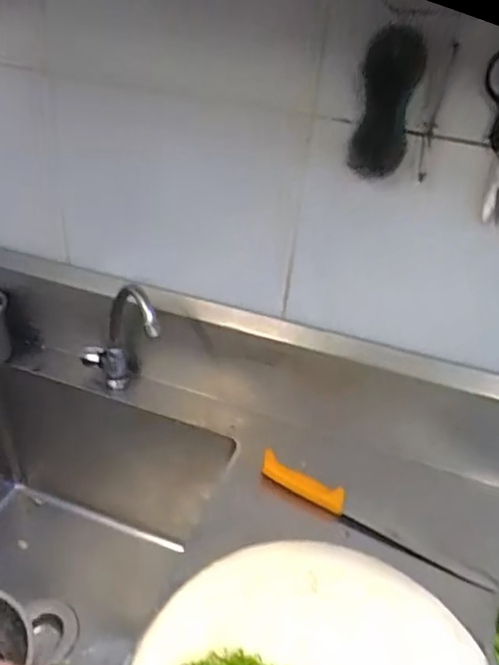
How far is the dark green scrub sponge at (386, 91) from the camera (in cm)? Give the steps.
Opposite edges: (403, 24), (367, 178)
Physical size: about 18.6 cm
Apparent size = sqrt((403 - 367)^2 + (178 - 24)^2) = 158 px
Focal length: about 530 px
Distance = focal length * physical size / apparent size = 530 * 18.6 / 158 = 62.4 cm
